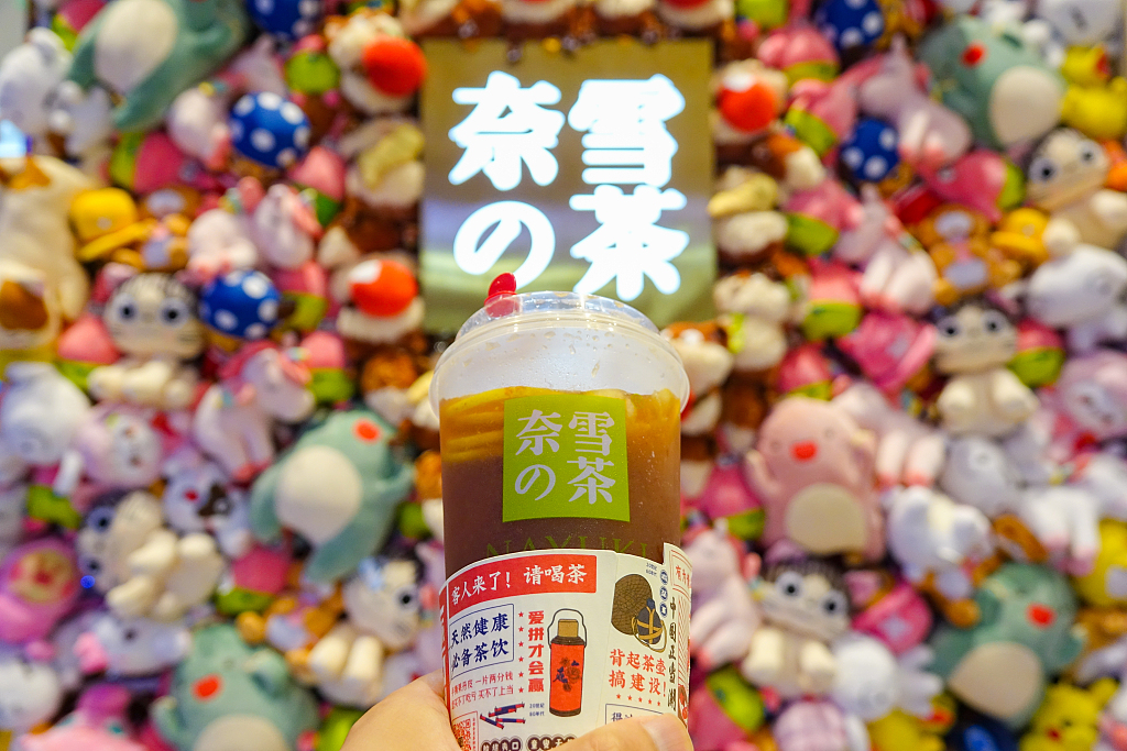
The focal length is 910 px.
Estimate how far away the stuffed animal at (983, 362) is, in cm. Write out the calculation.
Opposite edges: (987, 308), (987, 436)
Actual size ≈ 19.2 cm
Size in pixels = 436 - 308 = 128 px
Distance from the camera = focal length × actual size / size in pixels = 910 × 19.2 / 128 = 136.5 cm
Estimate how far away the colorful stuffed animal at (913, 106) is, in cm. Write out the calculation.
Opposite edges: (884, 57), (960, 156)
Actual size ≈ 19.1 cm
Size in pixels = √((960 - 884)² + (156 - 57)²) = 125 px
Distance from the camera = focal length × actual size / size in pixels = 910 × 19.1 / 125 = 139.0 cm
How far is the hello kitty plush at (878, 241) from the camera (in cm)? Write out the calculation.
Opposite edges: (861, 207), (933, 300)
Actual size ≈ 17.9 cm
Size in pixels = √((933 - 861)² + (300 - 207)²) = 118 px
Distance from the camera = focal length × actual size / size in pixels = 910 × 17.9 / 118 = 138.0 cm
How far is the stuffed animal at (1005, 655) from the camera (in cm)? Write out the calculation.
Opposite edges: (1057, 571), (962, 700)
Actual size ≈ 23.7 cm
Size in pixels = √((1057 - 962)² + (700 - 571)²) = 160 px
Distance from the camera = focal length × actual size / size in pixels = 910 × 23.7 / 160 = 134.8 cm
